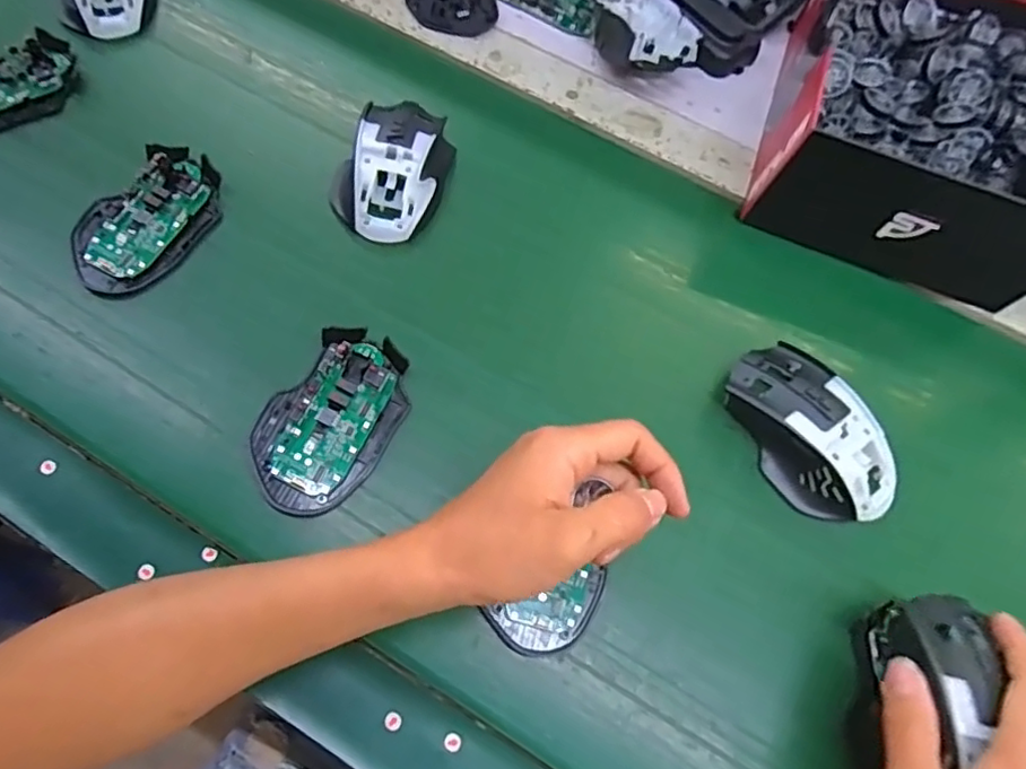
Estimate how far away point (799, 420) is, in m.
0.38
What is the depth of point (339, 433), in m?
0.39
